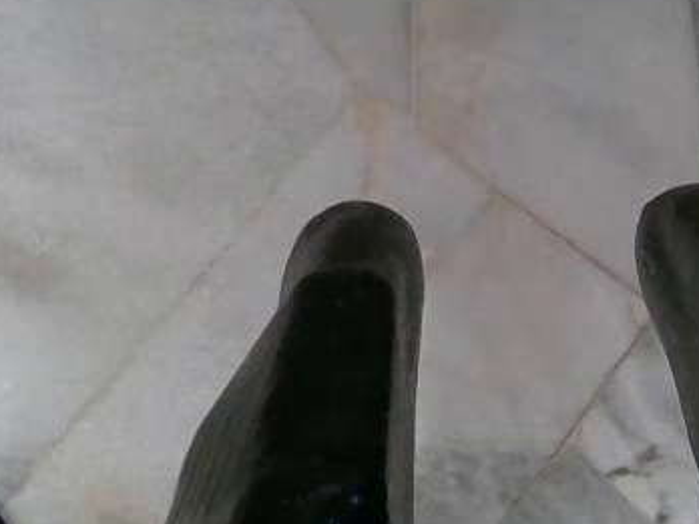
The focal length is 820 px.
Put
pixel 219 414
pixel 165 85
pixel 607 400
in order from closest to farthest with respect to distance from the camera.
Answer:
1. pixel 219 414
2. pixel 607 400
3. pixel 165 85

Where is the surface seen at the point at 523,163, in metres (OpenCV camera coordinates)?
(0.148, -0.084, 0.677)

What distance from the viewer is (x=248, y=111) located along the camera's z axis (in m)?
0.70

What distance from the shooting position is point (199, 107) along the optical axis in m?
0.71

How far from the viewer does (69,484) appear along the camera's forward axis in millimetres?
672

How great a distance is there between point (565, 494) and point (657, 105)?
336 mm

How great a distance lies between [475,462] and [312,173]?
0.27 metres

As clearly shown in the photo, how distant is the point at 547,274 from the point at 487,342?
75mm

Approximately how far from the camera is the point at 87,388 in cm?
68.1

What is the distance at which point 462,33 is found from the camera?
69.9cm

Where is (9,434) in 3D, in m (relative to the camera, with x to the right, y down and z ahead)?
(-0.266, 0.135, 0.682)

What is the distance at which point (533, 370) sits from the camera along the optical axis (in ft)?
2.14

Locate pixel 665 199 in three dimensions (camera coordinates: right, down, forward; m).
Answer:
(0.039, -0.008, 0.096)

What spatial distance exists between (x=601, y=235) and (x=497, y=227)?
0.09 m

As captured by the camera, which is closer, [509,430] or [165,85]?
[509,430]

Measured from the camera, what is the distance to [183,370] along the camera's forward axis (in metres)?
0.68

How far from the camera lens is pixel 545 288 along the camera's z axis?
0.66m

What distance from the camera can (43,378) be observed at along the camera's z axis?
686 millimetres

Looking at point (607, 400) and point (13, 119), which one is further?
point (13, 119)

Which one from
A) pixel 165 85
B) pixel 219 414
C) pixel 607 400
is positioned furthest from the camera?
pixel 165 85

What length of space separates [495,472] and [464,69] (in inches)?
13.30

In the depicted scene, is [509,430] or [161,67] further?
[161,67]

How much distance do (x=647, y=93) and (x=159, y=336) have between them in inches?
18.09
